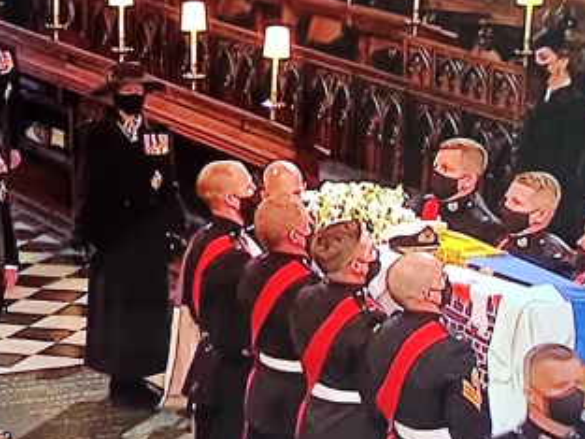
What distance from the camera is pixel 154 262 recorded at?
27.9ft

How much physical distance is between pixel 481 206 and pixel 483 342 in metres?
1.09

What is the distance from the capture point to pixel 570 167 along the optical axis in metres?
8.46

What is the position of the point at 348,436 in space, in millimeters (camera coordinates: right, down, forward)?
(197, 765, 5931)

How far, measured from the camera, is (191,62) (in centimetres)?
938

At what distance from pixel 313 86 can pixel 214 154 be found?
67 centimetres

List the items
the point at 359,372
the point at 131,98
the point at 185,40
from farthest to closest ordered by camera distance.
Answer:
the point at 185,40 > the point at 131,98 > the point at 359,372

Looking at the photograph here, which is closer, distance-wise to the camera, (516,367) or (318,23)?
(516,367)

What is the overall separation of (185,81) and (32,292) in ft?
5.28

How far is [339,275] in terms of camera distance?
235 inches

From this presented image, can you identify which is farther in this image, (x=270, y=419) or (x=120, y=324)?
(x=120, y=324)

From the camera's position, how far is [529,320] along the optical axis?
635 cm

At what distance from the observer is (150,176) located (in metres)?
8.24

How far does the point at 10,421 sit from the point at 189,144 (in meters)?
2.05

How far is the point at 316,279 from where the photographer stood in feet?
20.3

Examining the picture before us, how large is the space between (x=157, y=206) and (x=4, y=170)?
33.7 inches

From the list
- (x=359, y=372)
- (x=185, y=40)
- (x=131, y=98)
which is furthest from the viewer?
(x=185, y=40)

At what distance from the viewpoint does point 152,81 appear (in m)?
8.28

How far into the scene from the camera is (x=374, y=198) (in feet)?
23.5

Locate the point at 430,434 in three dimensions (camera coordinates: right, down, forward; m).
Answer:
(0.47, 0.73, 5.72)

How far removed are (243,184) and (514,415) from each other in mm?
1577

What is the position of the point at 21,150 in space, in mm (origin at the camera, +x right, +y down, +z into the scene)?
(-1849, -472, 11340)
